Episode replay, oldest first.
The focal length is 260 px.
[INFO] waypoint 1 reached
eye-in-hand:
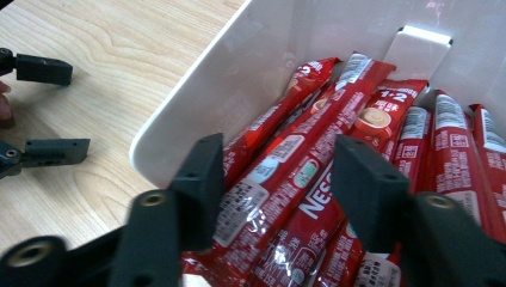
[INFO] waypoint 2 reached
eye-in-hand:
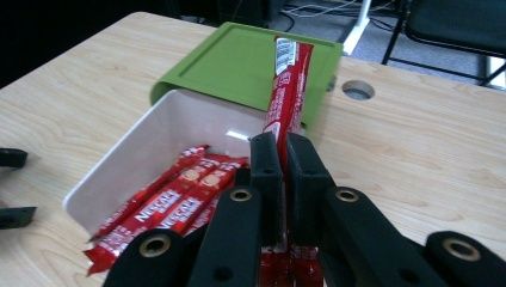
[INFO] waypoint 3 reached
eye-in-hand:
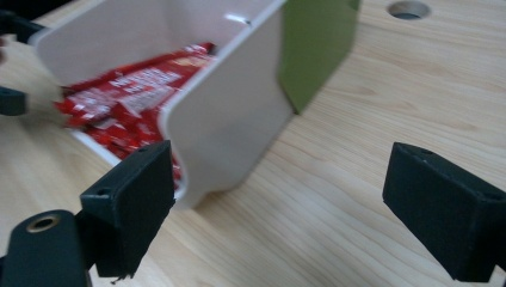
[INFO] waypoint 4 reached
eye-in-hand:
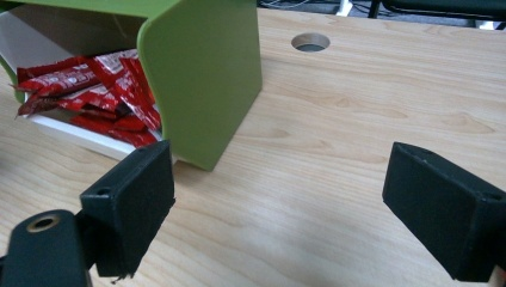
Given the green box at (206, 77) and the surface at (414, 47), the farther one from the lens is the surface at (414, 47).
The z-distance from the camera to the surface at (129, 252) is 6.6 centimeters.
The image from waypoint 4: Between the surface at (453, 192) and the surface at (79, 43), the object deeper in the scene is the surface at (79, 43).
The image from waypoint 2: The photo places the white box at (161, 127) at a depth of 24.0 centimeters.
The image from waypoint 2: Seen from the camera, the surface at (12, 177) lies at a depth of 32.7 centimeters.
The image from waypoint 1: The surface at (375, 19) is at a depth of 13.7 centimeters.
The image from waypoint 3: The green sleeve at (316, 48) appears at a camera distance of 21.1 centimeters.
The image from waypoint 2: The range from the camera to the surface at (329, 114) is 37.7 centimeters.
